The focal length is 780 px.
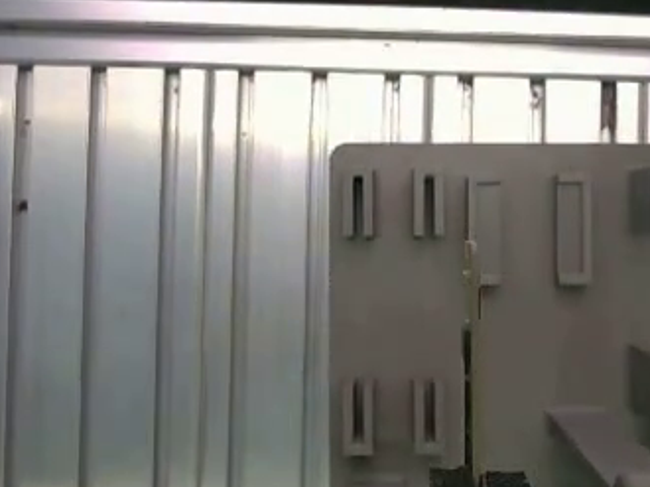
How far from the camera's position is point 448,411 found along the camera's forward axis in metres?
0.405

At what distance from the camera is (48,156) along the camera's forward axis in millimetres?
440

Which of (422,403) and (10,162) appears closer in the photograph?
(422,403)

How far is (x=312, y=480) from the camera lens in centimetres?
43.2

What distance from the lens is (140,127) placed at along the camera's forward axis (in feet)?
1.429

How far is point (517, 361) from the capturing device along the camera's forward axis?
0.412 metres

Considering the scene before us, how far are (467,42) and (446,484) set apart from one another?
31.2 cm

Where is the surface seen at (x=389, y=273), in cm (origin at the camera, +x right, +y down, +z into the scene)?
(3.5, 1.6, 41.7)

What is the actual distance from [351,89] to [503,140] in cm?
8.7

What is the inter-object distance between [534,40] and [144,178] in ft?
0.741

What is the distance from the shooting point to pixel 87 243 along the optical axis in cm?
44.0

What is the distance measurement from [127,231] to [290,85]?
0.118m

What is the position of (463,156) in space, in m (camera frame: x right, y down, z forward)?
(0.075, -0.046, 0.412)

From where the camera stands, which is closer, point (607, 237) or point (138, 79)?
point (607, 237)

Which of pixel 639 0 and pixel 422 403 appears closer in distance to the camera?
pixel 422 403

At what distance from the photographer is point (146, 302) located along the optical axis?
1.432 feet

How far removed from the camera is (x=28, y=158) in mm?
443
